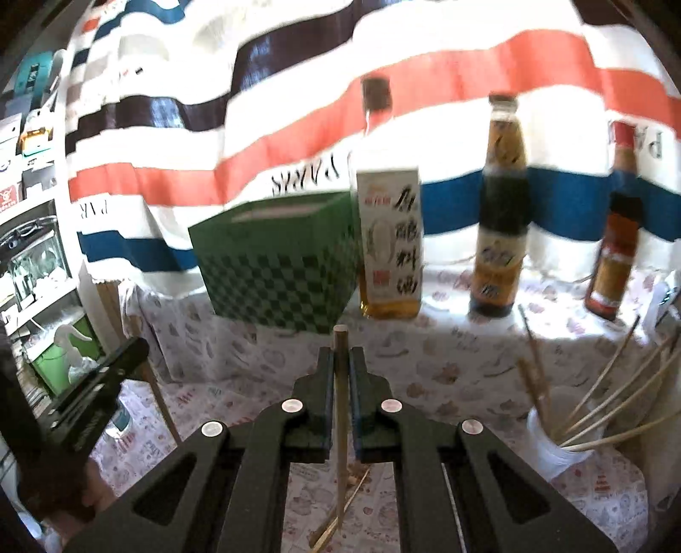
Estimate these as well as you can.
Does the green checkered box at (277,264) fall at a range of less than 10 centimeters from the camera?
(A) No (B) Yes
A
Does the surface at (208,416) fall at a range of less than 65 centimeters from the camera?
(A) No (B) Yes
B
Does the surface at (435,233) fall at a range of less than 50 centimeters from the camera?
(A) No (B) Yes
B
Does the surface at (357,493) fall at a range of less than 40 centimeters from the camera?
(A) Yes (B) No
A
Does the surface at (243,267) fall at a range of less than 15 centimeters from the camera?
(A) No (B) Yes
A
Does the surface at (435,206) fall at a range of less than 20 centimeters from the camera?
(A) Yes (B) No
B
